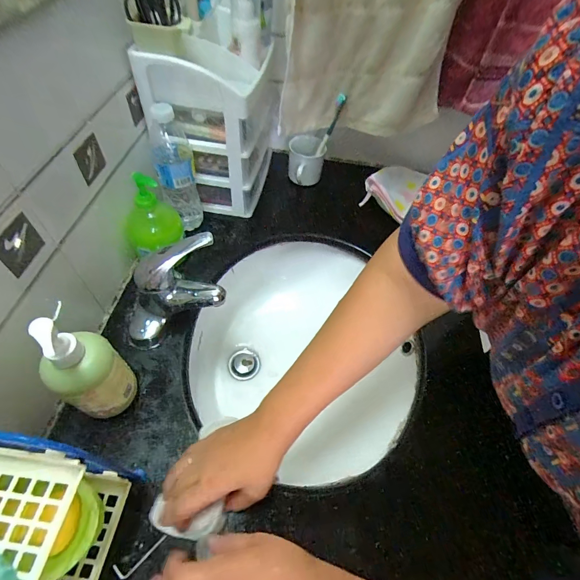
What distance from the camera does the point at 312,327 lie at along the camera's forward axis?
73.2 cm

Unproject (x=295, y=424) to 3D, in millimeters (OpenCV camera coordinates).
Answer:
(6, 144, 364)

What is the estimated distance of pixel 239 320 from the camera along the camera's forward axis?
68.3 cm

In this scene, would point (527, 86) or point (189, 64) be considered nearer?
point (527, 86)

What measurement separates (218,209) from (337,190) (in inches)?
11.68

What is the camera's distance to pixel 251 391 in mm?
646

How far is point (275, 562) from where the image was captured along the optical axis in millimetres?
305

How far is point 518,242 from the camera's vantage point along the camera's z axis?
0.831 feet

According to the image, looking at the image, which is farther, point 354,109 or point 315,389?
point 354,109

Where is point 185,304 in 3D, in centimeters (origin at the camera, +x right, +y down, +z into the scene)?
(-15.1, 2.0, 49.2)

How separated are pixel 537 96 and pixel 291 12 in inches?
15.66

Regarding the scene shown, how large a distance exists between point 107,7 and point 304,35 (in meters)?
0.257

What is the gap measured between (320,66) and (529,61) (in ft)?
1.396

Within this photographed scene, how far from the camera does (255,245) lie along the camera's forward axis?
659mm

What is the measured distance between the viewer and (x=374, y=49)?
520 millimetres

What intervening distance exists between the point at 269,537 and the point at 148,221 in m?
0.444

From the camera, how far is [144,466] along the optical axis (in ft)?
1.363

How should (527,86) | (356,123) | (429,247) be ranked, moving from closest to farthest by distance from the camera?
(527,86) < (429,247) < (356,123)

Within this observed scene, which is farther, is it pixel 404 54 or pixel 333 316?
pixel 404 54

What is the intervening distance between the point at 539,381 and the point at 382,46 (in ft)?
1.660

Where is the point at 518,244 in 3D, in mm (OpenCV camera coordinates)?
(172, -34, 254)

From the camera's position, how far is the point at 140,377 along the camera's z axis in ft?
1.552

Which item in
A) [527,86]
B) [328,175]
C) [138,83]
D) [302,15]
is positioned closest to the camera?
[527,86]
